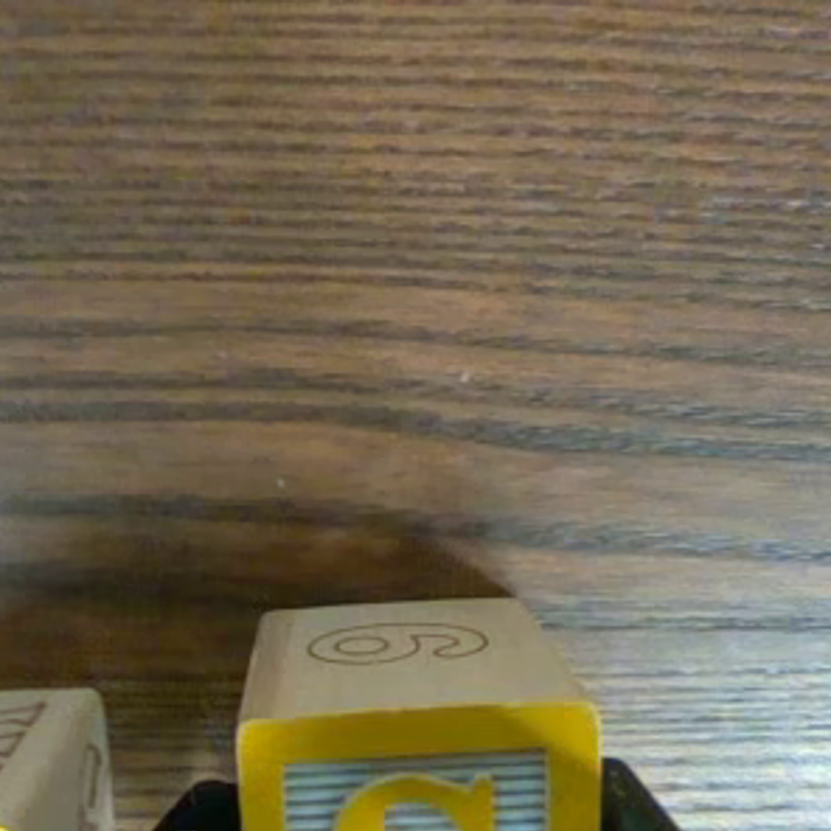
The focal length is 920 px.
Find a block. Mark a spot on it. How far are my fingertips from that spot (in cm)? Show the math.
Where the fingertips would meet: at (376, 830), depth: about 9.5 cm
Block: at (419, 753), depth: about 7.7 cm
Ahead = object depth - fingertip depth = 7.7 - 9.5 = -1.8 cm
Right of the fingertips: about 0.4 cm
Down from the fingertips: about -1.3 cm
Straight-line distance = sqrt(ahead^2 + right^2 + down^2) = sqrt((-1.8)^2 + 0.4^2 + (-1.3)^2) = 2.3 cm
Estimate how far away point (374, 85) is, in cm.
9.5
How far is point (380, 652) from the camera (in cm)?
8.9
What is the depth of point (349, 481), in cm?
10.2
